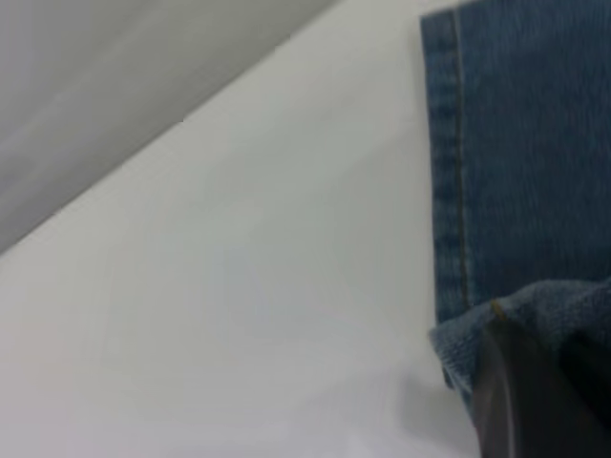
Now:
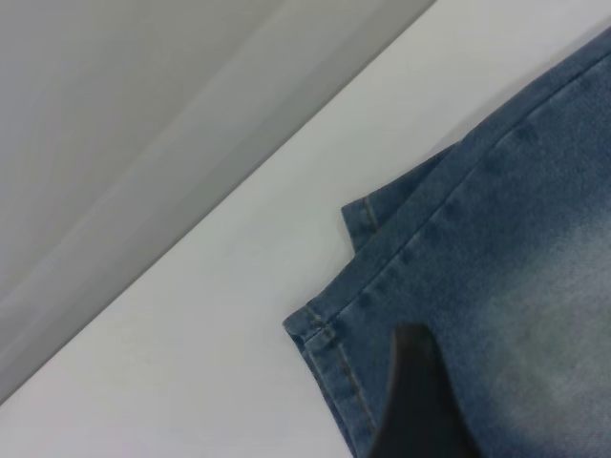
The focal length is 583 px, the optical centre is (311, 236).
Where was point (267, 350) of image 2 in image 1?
[316, 228]
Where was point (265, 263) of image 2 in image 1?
[324, 129]
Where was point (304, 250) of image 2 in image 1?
[373, 117]
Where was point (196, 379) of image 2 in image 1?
[228, 252]
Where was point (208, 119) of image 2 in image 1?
out of view
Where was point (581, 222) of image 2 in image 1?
out of view
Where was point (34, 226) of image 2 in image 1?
[50, 53]
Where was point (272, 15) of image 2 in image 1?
out of view
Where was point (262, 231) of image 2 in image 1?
[323, 90]
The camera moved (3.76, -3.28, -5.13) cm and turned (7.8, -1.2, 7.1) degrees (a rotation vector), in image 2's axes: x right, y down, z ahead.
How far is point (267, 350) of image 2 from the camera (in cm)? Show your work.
In image 1: (316, 228)
Lens distortion: small
With the camera's turn undone = (316, 228) rotated by (-7.8, 1.2, -7.1) degrees = (332, 306)
Disparity in x = 332 − 267 = 65 px
Pixels from centre = 332 − 311 = 21 px
Depth = (focal length × move right − pixels from centre × move ahead) / disparity = (583 × 3.76 − 21 × (-5.13)) / 65 = (2192.08 − (-107.73)) / 65 = 2299.81 / 65 = 35.4 cm
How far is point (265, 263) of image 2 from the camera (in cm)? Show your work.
In image 1: (324, 129)
Lens distortion: small
With the camera's turn undone = (324, 129) rotated by (-7.8, 1.2, -7.1) degrees = (328, 208)
Disparity in x = 328 − 265 = 63 px
Pixels from centre = 328 − 311 = 17 px
Depth = (focal length × move right − pixels from centre × move ahead) / disparity = (583 × 3.76 − 17 × (-5.13)) / 63 = (2192.08 − (-87.21)) / 63 = 2279.29 / 63 = 36.2 cm
